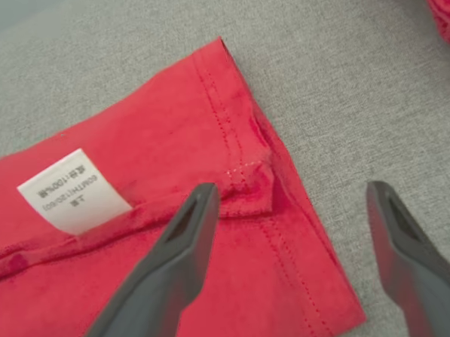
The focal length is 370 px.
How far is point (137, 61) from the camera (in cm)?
22.9
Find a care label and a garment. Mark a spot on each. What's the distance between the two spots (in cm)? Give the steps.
Care label: at (73, 191), depth ≈ 13.7 cm
Garment: at (21, 285), depth ≈ 16.2 cm
Gap across the image ≈ 5.8 cm
Depth gap = 16.2 − 13.7 = 2.5 cm
Total distance = √(gap across the image² + depth gap²) = √(5.8² + 2.5²) = 6.3 cm
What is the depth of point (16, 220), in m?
0.167
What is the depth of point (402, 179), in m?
0.146
